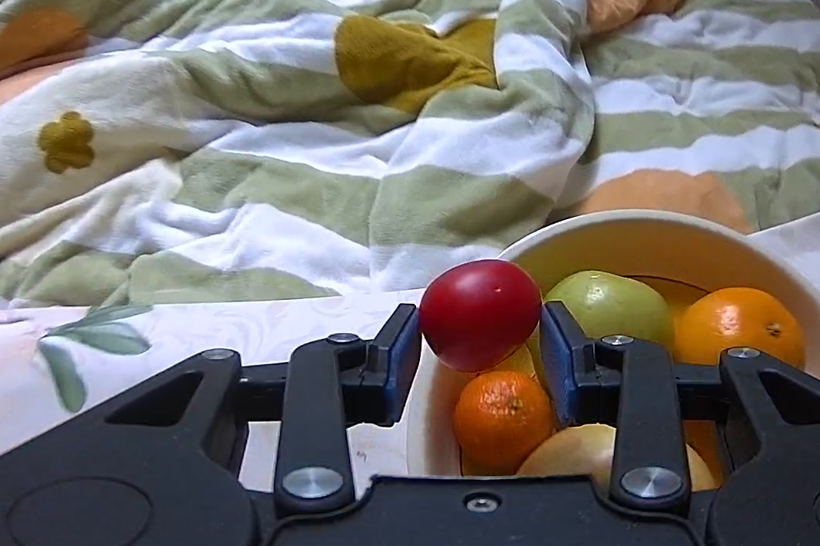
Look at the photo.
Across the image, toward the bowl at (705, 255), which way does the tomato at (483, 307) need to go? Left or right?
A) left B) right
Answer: B
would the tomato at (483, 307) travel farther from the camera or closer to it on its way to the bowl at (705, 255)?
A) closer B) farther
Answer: B
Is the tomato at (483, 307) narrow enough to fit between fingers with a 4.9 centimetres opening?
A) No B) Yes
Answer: B
